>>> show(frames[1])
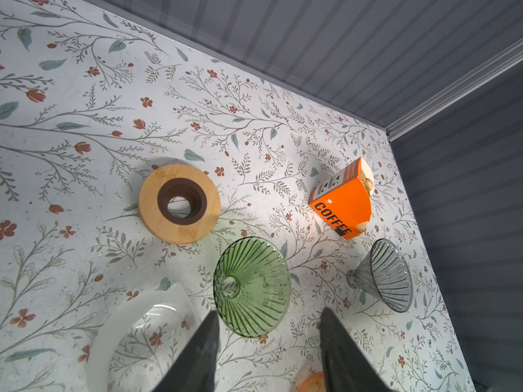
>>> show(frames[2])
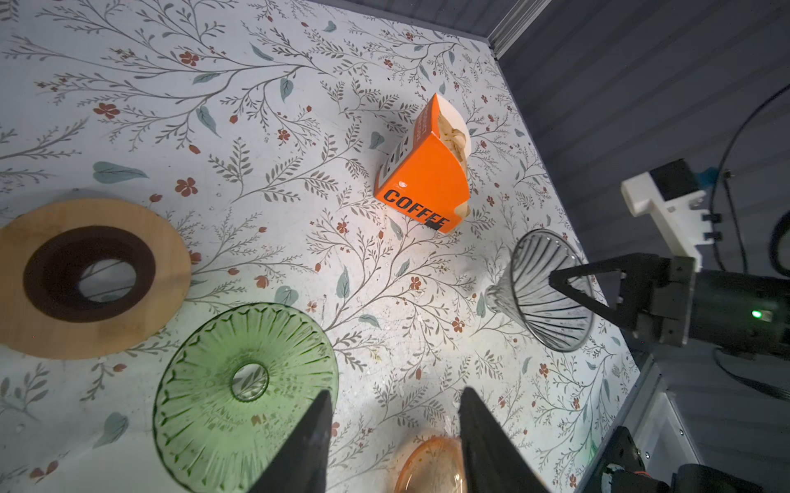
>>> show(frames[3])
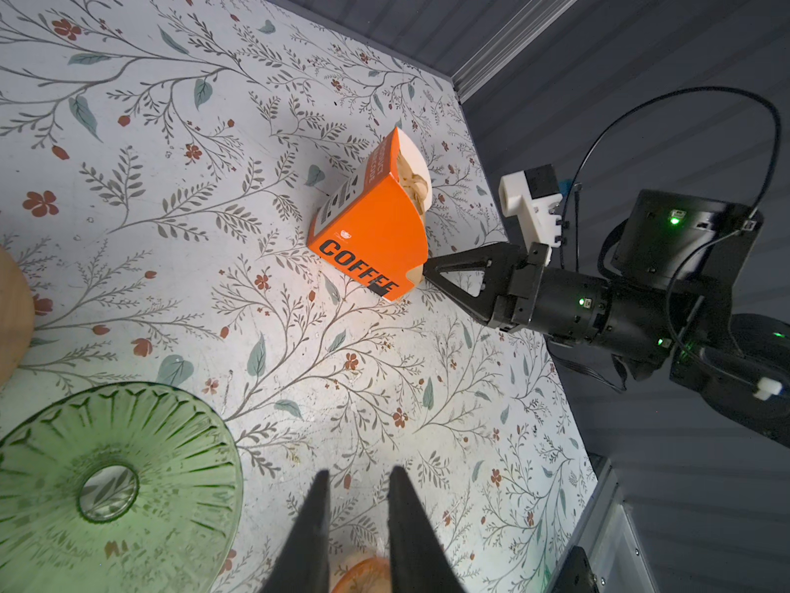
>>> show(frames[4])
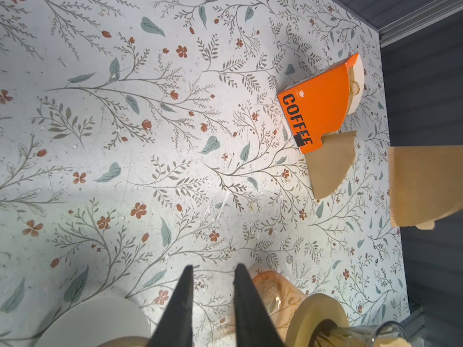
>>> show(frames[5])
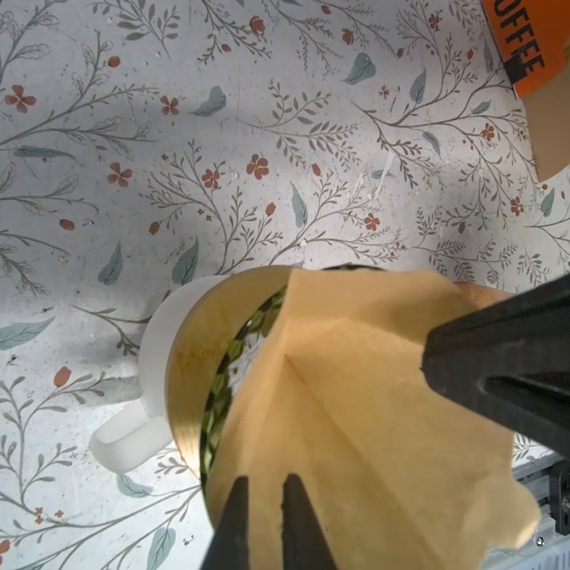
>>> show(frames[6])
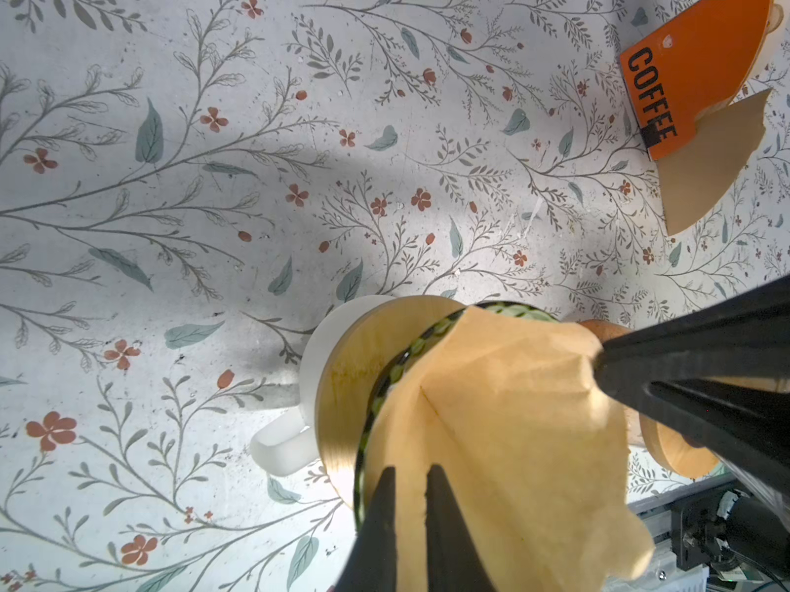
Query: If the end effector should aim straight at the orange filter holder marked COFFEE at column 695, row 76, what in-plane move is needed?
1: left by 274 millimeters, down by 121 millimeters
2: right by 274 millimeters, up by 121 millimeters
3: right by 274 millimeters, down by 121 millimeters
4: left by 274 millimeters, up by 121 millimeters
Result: 2
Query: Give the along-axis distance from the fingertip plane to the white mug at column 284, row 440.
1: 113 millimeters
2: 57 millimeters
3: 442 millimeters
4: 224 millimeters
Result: 2
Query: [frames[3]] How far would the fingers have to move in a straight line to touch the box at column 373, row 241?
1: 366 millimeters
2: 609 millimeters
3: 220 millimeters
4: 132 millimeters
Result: 3
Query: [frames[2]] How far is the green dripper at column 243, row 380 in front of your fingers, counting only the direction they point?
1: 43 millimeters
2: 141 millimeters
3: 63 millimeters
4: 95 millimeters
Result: 4
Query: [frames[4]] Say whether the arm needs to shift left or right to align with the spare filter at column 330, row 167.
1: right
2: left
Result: 1
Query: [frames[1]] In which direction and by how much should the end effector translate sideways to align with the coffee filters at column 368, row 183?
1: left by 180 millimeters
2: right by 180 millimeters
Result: 2
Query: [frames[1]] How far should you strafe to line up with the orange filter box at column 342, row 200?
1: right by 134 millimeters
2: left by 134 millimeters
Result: 1
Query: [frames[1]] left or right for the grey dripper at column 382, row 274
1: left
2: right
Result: 2
